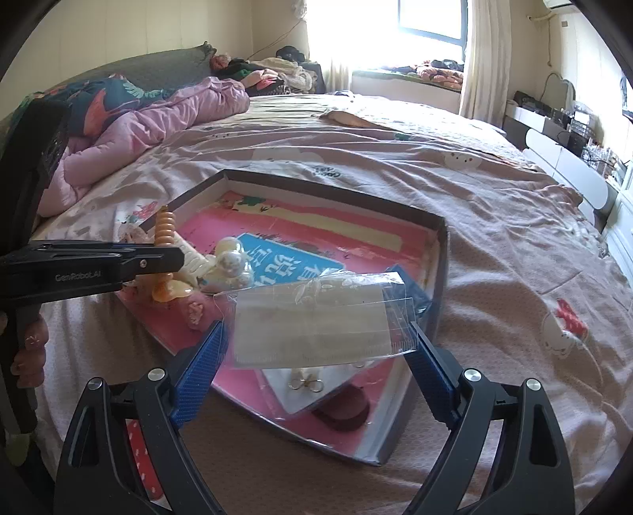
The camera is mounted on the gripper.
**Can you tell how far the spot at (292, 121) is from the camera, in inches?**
about 28.2 inches

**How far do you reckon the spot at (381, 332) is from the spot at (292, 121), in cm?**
about 79.8 centimeters

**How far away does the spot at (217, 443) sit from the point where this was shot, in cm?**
about 11.0 centimeters

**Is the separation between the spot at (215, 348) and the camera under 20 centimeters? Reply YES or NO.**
YES

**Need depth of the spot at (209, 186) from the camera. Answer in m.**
about 0.307 meters

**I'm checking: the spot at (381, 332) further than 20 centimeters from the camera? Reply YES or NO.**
NO

